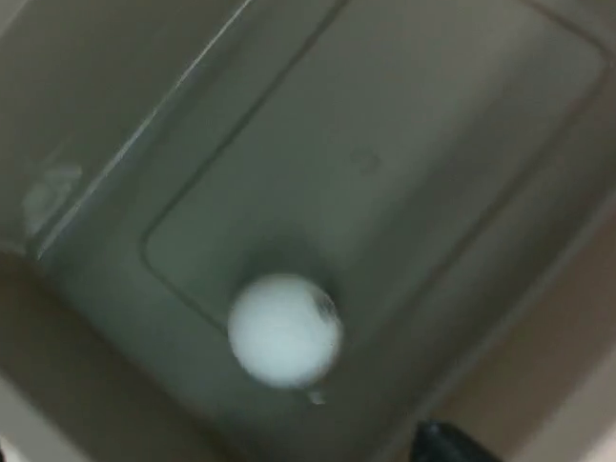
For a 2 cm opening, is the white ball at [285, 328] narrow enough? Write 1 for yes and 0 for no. 0
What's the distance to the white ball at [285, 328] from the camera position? 30.2 cm from the camera.
